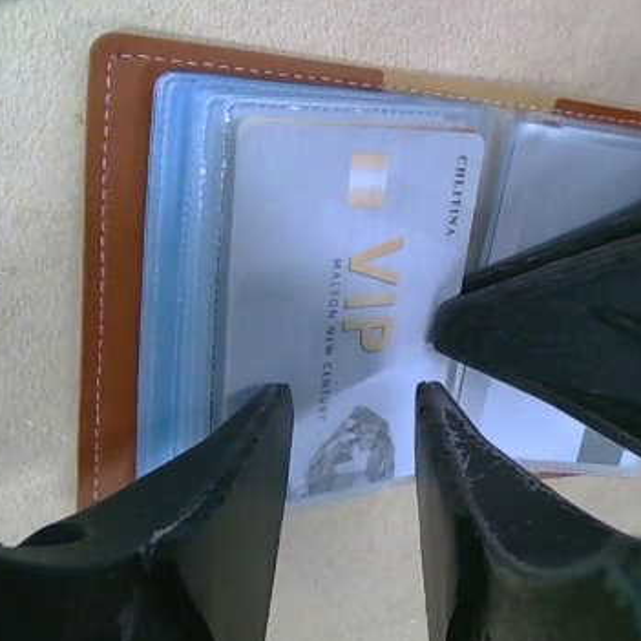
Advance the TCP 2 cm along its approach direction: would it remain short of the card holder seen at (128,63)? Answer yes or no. yes
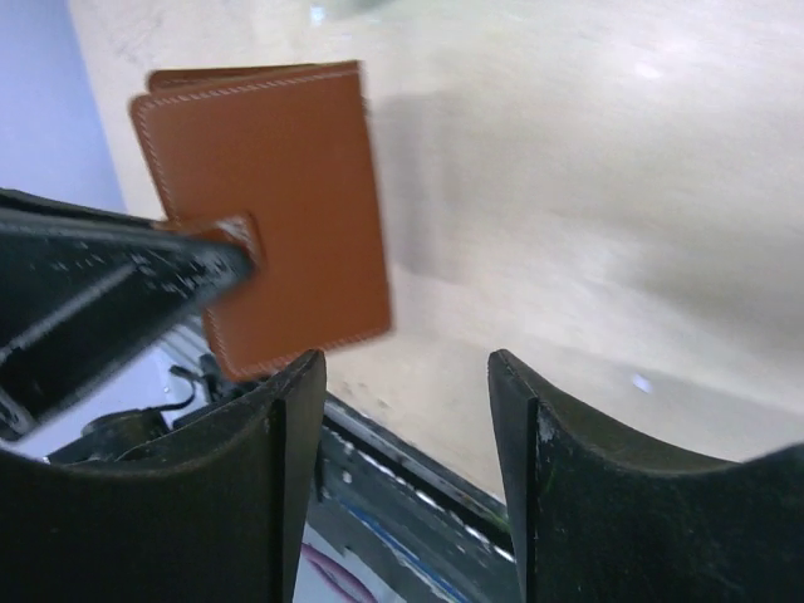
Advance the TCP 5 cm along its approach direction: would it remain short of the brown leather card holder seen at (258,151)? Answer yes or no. yes
